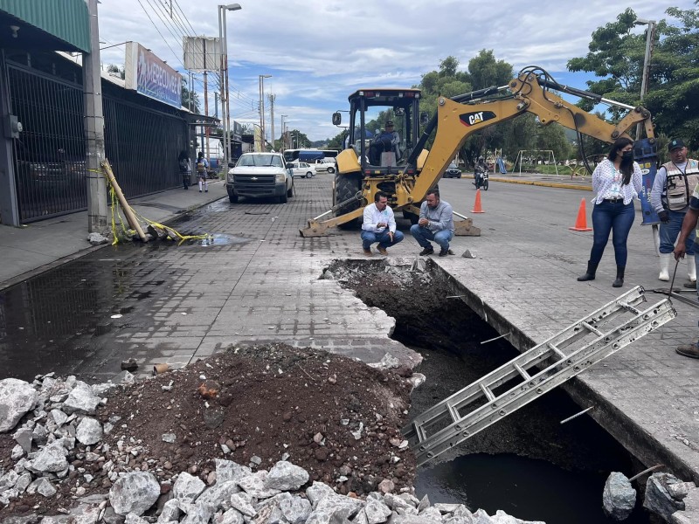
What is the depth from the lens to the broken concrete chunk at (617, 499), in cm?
336.3
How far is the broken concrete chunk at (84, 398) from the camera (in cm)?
348.6
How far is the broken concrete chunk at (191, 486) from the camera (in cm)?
289.6
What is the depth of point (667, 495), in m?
2.949
